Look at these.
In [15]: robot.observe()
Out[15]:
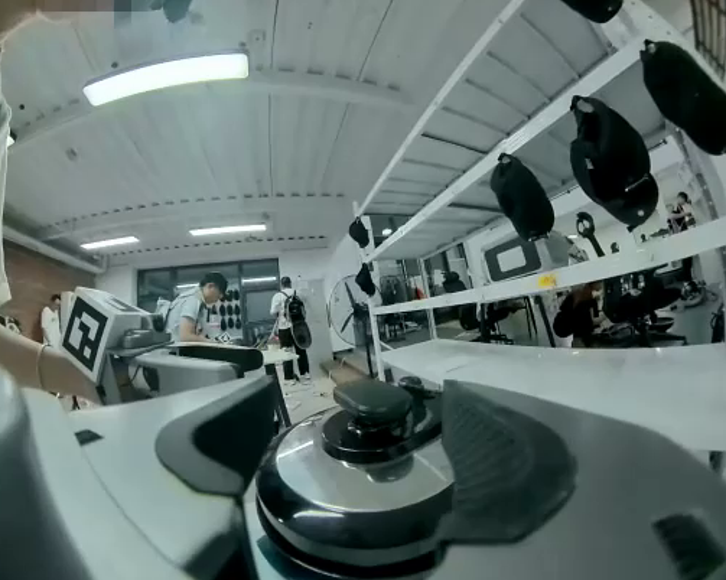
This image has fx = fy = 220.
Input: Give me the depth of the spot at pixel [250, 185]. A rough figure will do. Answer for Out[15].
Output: ~261 centimetres
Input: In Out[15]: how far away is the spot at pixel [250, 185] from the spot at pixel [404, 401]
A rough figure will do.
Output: ~328 centimetres
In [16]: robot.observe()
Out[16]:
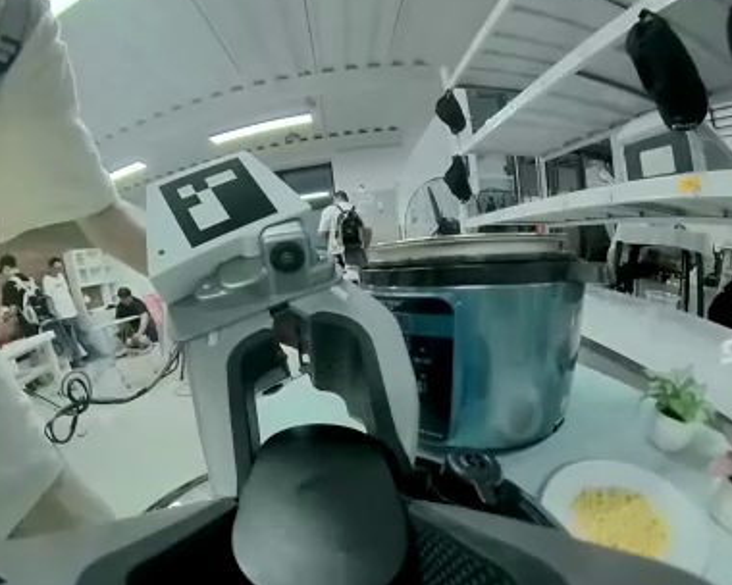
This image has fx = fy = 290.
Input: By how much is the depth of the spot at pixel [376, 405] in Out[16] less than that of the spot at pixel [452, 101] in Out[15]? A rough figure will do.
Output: 61 centimetres
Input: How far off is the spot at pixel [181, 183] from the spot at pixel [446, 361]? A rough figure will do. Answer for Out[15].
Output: ~350 centimetres
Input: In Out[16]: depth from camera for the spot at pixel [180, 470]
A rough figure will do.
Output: ~118 centimetres
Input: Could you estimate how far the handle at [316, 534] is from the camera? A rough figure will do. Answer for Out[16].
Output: ~6 centimetres
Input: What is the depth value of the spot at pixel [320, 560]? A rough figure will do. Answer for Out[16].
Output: ~5 centimetres
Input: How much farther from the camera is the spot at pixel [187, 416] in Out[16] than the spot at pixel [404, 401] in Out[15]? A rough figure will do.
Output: 153 centimetres
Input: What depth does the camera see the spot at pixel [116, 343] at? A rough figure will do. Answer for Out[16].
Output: ~349 centimetres
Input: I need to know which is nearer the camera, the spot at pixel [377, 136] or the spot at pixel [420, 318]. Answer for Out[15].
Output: the spot at pixel [377, 136]
